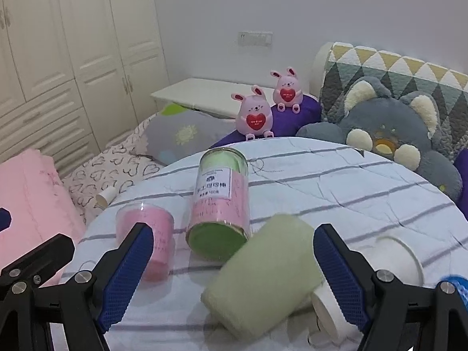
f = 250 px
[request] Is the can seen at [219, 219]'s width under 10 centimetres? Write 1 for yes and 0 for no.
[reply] 1
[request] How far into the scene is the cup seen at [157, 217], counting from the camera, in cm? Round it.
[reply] ~25 centimetres.
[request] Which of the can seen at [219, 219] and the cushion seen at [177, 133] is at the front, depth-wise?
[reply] The can.
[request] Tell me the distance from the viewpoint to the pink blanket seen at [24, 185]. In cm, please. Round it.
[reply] ~73 centimetres.
